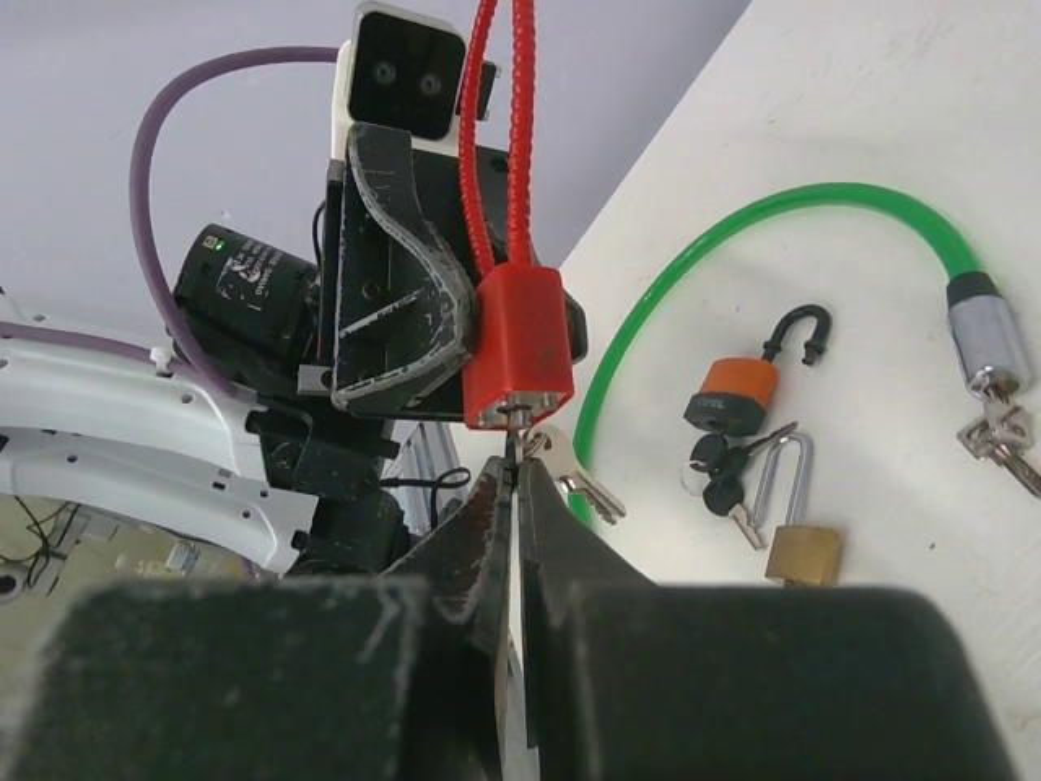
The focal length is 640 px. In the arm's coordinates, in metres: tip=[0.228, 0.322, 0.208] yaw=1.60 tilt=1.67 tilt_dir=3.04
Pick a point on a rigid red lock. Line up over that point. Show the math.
Rigid red lock: at (518, 381)
Spot straight below the gripper: (935, 692)
Gap right in the image ≈ 0.021 m (measured in the arm's xy plane; from this camera angle, the point appears left of the landing spot)
Gap up in the image ≈ 0.001 m
Image right, in the arm's axes = (cos(yaw), sin(yaw)) = (cos(1.60), sin(1.60)) = (-0.029, 1.000)
Image up, in the arm's axes = (-sin(yaw), cos(yaw)) = (-1.000, -0.029)
Move = gap right × image right + gap up × image up = 0.021 × (-0.029, 1.000) + 0.001 × (-1.000, -0.029) = (-0.002, 0.021) m
New position = tip + move = (0.228, 0.322) + (-0.002, 0.021) = (0.226, 0.343) m
Length of the move = √((-0.002)² + 0.021²) = 0.021 m
Lined up already (within 0.02 m)? 0.021 ≥ 0.02, so no
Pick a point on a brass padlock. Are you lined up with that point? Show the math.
Brass padlock: at (804, 552)
Spot straight below the gripper: (935, 692)
Gap right in the image ≈ -0.020 m
Gap up in the image ≈ 0.066 m
Image right, in the arm's axes = (cos(yaw), sin(yaw)) = (cos(1.60), sin(1.60)) = (-0.029, 1.000)
Image up, in the arm's axes = (-sin(yaw), cos(yaw)) = (-1.000, -0.029)
Move = gap right × image right + gap up × image up = -0.020 × (-0.029, 1.000) + 0.066 × (-1.000, -0.029) = (-0.065, -0.022) m
New position = tip + move = (0.228, 0.322) + (-0.065, -0.022) = (0.163, 0.300) m
Length of the move = √((-0.065)² + (-0.022)²) = 0.069 m
Lined up (within 0.02 m)? 0.069 ≥ 0.02, so no
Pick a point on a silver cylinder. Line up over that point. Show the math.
Silver cylinder: at (988, 342)
Spot straight below the gripper: (935, 692)
Gap right in the image ≈ 0.087 m
Gap up in the image ≈ 0.103 m
Image right, in the arm's axes = (cos(yaw), sin(yaw)) = (cos(1.60), sin(1.60)) = (-0.029, 1.000)
Image up, in the arm's axes = (-sin(yaw), cos(yaw)) = (-1.000, -0.029)
Move = gap right × image right + gap up × image up = 0.087 × (-0.029, 1.000) + 0.103 × (-1.000, -0.029) = (-0.106, 0.084) m
New position = tip + move = (0.228, 0.322) + (-0.106, 0.084) = (0.122, 0.406) m
Length of the move = √((-0.106)² + 0.084²) = 0.135 m
Lined up already (within 0.02 m)? 0.135 ≥ 0.02, so no
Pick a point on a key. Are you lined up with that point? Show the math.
Key: at (724, 495)
Spot straight below the gripper: (935, 692)
Gap right in the image ≈ -0.053 m
Gap up in the image ≈ 0.123 m
Image right, in the arm's axes = (cos(yaw), sin(yaw)) = (cos(1.60), sin(1.60)) = (-0.029, 1.000)
Image up, in the arm's axes = (-sin(yaw), cos(yaw)) = (-1.000, -0.029)
Move = gap right × image right + gap up × image up = -0.053 × (-0.029, 1.000) + 0.123 × (-1.000, -0.029) = (-0.121, -0.057) m
New position = tip + move = (0.228, 0.322) + (-0.121, -0.057) = (0.107, 0.265) m
Length of the move = √((-0.121)² + (-0.057)²) = 0.134 m
Lined up (within 0.02 m)? 0.134 ≥ 0.02, so no
